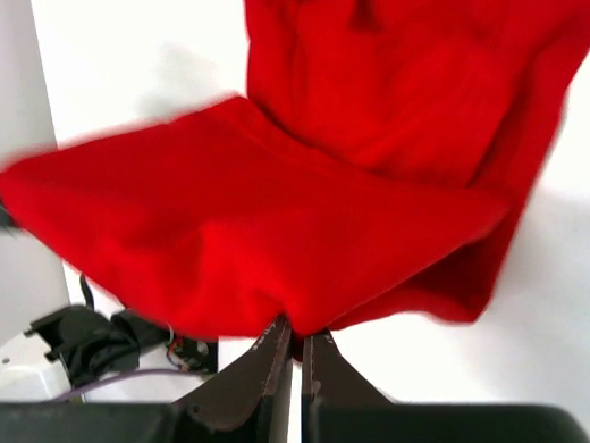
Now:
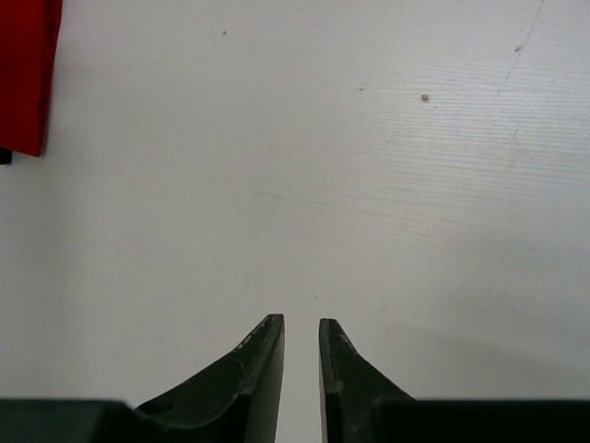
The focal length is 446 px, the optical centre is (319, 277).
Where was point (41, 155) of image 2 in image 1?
out of view
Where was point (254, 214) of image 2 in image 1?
out of view
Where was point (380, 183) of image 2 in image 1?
out of view
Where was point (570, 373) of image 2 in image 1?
out of view
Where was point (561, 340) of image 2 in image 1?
out of view
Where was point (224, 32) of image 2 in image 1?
out of view
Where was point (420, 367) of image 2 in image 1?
out of view
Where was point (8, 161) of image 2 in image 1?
out of view
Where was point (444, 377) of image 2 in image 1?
out of view
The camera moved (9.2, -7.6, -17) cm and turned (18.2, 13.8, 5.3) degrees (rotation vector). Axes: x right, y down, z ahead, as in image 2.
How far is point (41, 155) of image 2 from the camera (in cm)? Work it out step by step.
Same point in image 1: out of view, so can't triangulate
Estimated depth ≈ 55.3 cm
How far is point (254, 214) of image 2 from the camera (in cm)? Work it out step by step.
Same point in image 1: out of view, so can't triangulate
Estimated depth ≈ 43.9 cm
